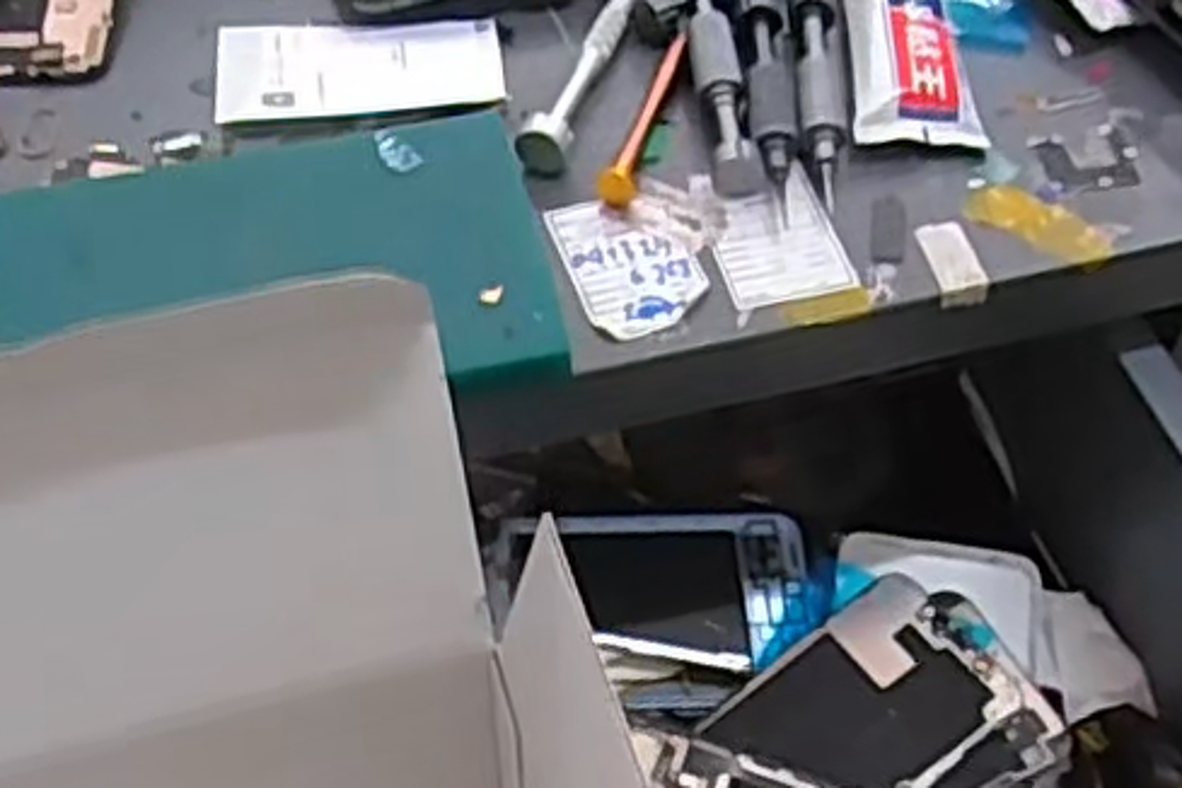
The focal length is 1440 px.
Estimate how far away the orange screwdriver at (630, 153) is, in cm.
48.8
